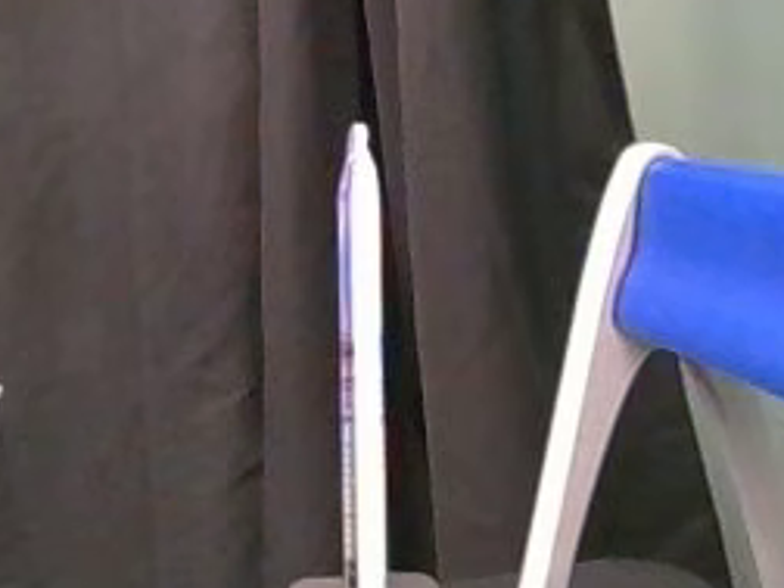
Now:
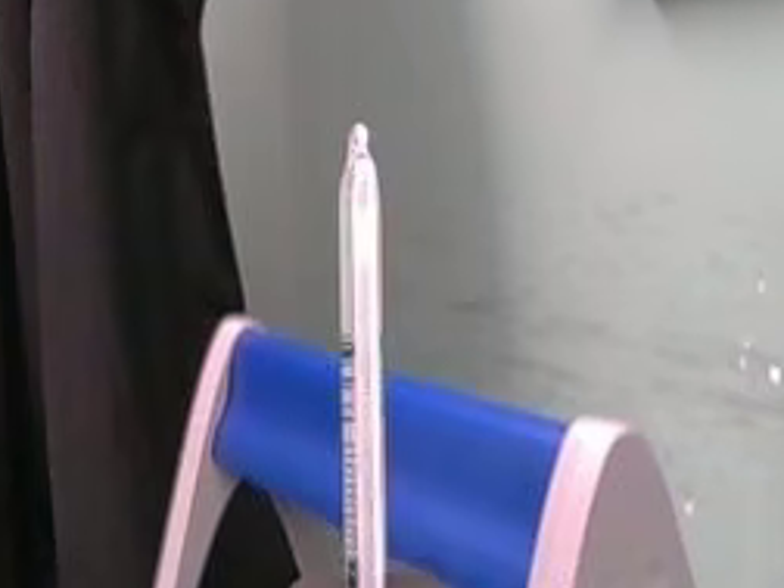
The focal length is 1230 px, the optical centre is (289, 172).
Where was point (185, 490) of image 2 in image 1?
[577, 367]
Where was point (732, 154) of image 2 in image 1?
out of view
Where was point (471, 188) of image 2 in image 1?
out of view
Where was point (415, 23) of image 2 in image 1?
out of view
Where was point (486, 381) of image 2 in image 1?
out of view
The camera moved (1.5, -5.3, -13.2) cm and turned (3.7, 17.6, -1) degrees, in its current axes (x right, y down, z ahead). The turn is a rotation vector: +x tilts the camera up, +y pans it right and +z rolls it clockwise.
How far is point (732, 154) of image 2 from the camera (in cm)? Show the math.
Same point in image 1: out of view, so can't triangulate
Depth by eye ≈ 81.2 cm
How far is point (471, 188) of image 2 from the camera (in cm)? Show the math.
Same point in image 1: out of view, so can't triangulate
Depth by eye ≈ 107.3 cm
